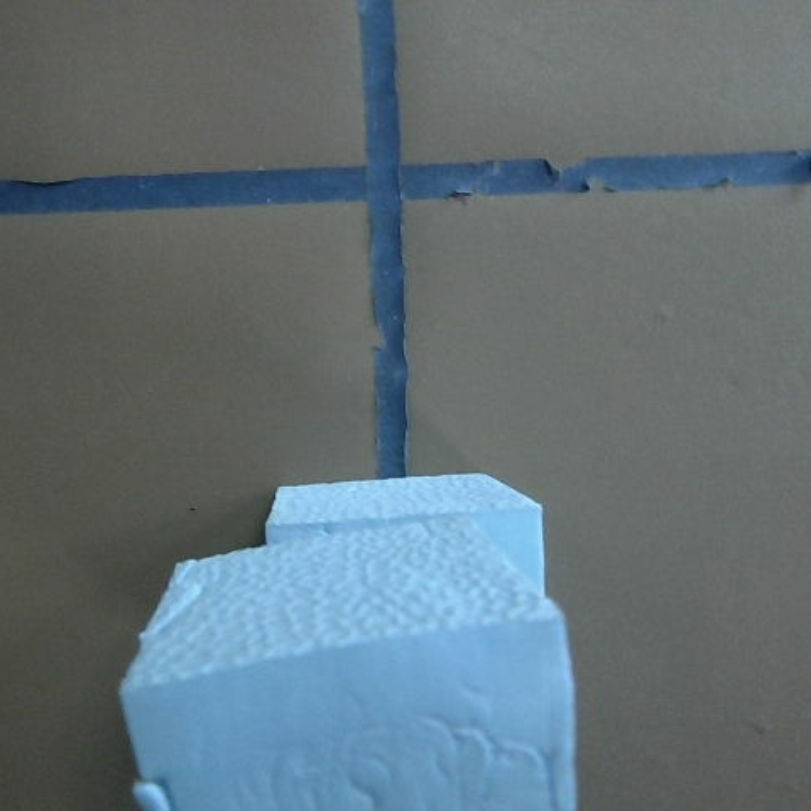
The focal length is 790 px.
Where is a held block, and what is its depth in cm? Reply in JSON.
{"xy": [359, 676], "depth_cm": 10.7}
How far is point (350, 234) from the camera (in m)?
0.226
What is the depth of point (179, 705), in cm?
10.4
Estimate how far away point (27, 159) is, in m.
0.224
